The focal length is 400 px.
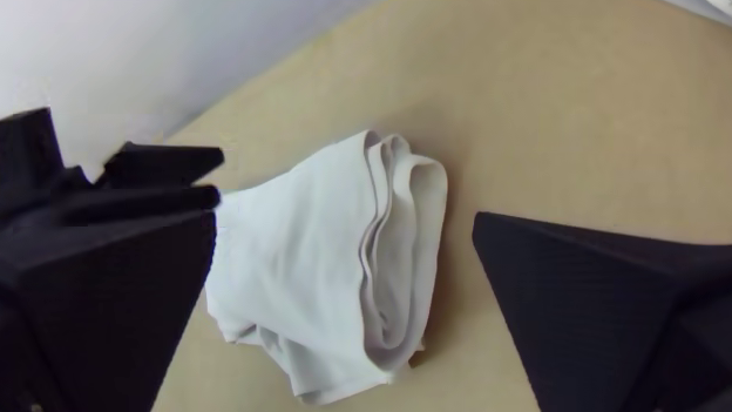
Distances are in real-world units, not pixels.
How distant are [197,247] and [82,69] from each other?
28.42 inches

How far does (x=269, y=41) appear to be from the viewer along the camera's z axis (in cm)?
58.8

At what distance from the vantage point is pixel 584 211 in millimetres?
242

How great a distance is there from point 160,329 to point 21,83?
842 millimetres

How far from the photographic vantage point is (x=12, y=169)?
172 millimetres

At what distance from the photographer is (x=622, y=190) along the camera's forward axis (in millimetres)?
226

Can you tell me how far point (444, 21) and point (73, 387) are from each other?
14.49 inches

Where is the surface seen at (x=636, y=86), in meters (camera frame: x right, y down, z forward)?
(0.186, -0.070, 0.221)

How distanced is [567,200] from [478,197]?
0.07m

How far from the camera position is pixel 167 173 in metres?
0.25

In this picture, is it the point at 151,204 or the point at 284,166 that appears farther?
the point at 284,166

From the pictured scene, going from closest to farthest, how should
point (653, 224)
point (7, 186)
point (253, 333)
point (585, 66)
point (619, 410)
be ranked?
point (619, 410), point (7, 186), point (653, 224), point (585, 66), point (253, 333)

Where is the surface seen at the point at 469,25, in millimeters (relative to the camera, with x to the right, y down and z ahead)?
(92, -153, 316)

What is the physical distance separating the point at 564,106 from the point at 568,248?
0.23 m

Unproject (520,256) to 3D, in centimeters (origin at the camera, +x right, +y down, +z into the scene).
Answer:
(3.4, 1.2, 8.6)

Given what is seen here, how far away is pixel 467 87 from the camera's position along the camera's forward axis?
12.30 inches

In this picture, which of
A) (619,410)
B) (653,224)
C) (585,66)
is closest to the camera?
(619,410)

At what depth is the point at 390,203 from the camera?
0.954ft

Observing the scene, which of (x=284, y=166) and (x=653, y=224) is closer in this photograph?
(x=653, y=224)

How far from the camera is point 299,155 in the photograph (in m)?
0.44

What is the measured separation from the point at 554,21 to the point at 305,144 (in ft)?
0.93

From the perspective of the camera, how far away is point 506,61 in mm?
291

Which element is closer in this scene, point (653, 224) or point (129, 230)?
point (129, 230)
